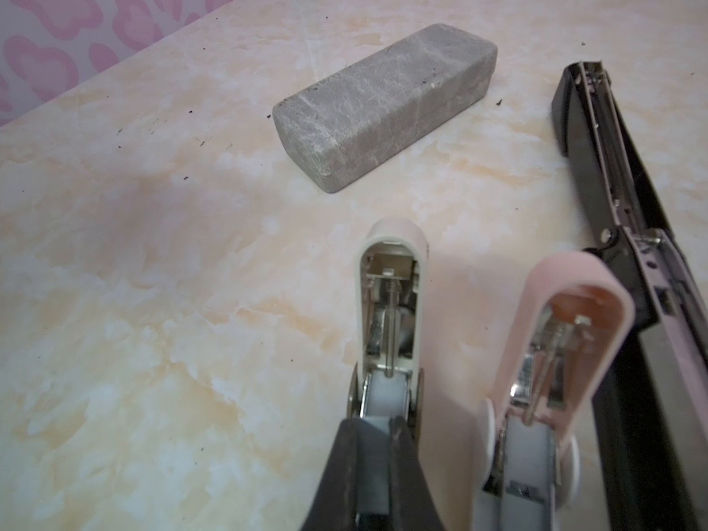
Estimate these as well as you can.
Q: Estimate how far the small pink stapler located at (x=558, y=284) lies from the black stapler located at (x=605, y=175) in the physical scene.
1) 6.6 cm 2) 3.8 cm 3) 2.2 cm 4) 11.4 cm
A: 4
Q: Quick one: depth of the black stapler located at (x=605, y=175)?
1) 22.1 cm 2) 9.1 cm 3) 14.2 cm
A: 3
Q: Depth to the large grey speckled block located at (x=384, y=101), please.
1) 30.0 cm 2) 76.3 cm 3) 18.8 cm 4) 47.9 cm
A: 3
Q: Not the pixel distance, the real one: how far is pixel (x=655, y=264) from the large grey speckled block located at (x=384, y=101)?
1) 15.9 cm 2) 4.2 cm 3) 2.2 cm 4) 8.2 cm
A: 1
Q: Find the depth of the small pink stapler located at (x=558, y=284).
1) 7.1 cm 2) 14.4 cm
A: 1
